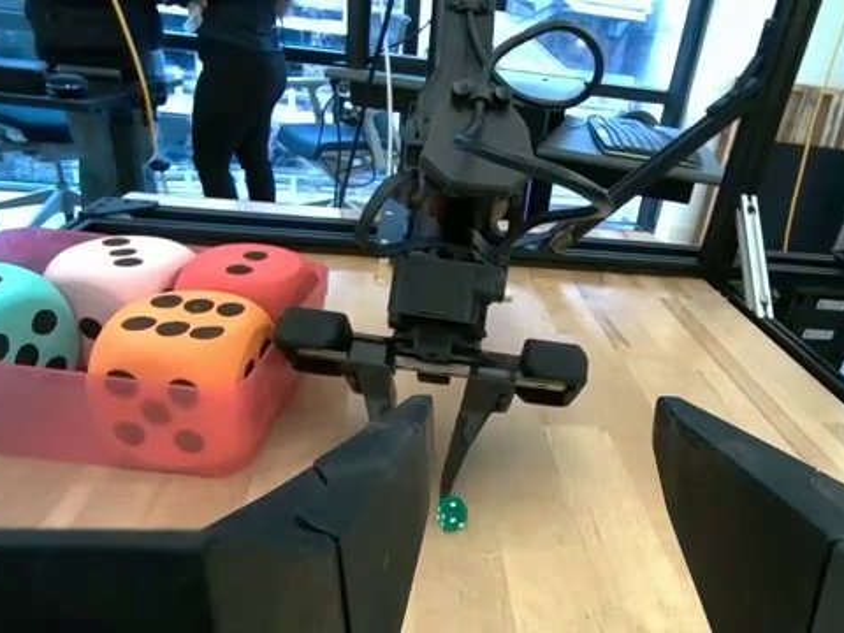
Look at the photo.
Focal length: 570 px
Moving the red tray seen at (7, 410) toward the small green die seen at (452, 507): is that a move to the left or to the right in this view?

right

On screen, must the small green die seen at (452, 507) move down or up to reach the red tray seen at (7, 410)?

up

